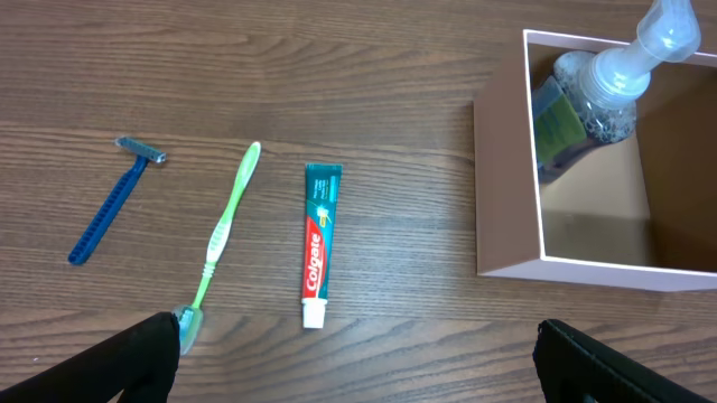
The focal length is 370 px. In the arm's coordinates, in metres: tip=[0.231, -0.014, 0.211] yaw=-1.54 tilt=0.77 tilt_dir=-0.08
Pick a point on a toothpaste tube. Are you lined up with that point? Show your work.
Toothpaste tube: at (319, 246)
Spot straight below the gripper: (329, 323)
Error right in the picture ≈ -0.010 m
Error up in the picture ≈ 0.061 m
Picture right, in the arm's axes = (cos(yaw), sin(yaw)) = (cos(-1.54), sin(-1.54)) = (0.031, -1.000)
Picture up, in the arm's axes = (-sin(yaw), cos(yaw)) = (1.000, 0.031)
Move = error right × picture right + error up × picture up = -0.010 × (0.031, -1.000) + 0.061 × (1.000, 0.031) = (0.061, 0.012) m
Target = tip + move = (0.231, -0.014) + (0.061, 0.012) = (0.292, -0.002) m
Length of the move = √(0.061² + 0.012²) = 0.062 m
Lined up (within 0.02 m)? 0.062 ≥ 0.02, so no
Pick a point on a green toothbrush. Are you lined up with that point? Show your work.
Green toothbrush: at (225, 228)
Spot straight below the gripper: (329, 323)
Error right in the picture ≈ -0.092 m
Error up in the picture ≈ 0.076 m
Picture right, in the arm's axes = (cos(yaw), sin(yaw)) = (cos(-1.54), sin(-1.54)) = (0.031, -1.000)
Picture up, in the arm's axes = (-sin(yaw), cos(yaw)) = (1.000, 0.031)
Move = error right × picture right + error up × picture up = -0.092 × (0.031, -1.000) + 0.076 × (1.000, 0.031) = (0.073, 0.094) m
Target = tip + move = (0.231, -0.014) + (0.073, 0.094) = (0.304, 0.080) m
Length of the move = √(0.073² + 0.094²) = 0.119 m
Lined up (within 0.02 m)? 0.119 ≥ 0.02, so no
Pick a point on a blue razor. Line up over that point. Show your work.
Blue razor: at (113, 202)
Spot straight below the gripper: (329, 323)
Error right in the picture ≈ -0.190 m
Error up in the picture ≈ 0.097 m
Picture right, in the arm's axes = (cos(yaw), sin(yaw)) = (cos(-1.54), sin(-1.54)) = (0.031, -1.000)
Picture up, in the arm's axes = (-sin(yaw), cos(yaw)) = (1.000, 0.031)
Move = error right × picture right + error up × picture up = -0.190 × (0.031, -1.000) + 0.097 × (1.000, 0.031) = (0.091, 0.193) m
Target = tip + move = (0.231, -0.014) + (0.091, 0.193) = (0.322, 0.179) m
Length of the move = √(0.091² + 0.193²) = 0.213 m
Lined up to begin with (within 0.02 m)? 0.213 ≥ 0.02, so no
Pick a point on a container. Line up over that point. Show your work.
Container: at (504, 190)
Spot straight below the gripper: (329, 323)
Error right in the picture ≈ 0.135 m
Error up in the picture ≈ 0.102 m
Picture right, in the arm's axes = (cos(yaw), sin(yaw)) = (cos(-1.54), sin(-1.54)) = (0.031, -1.000)
Picture up, in the arm's axes = (-sin(yaw), cos(yaw)) = (1.000, 0.031)
Move = error right × picture right + error up × picture up = 0.135 × (0.031, -1.000) + 0.102 × (1.000, 0.031) = (0.106, -0.132) m
Target = tip + move = (0.231, -0.014) + (0.106, -0.132) = (0.337, -0.146) m
Length of the move = √(0.106² + (-0.132)²) = 0.169 m
Lined up to begin with (within 0.02 m)? 0.169 ≥ 0.02, so no
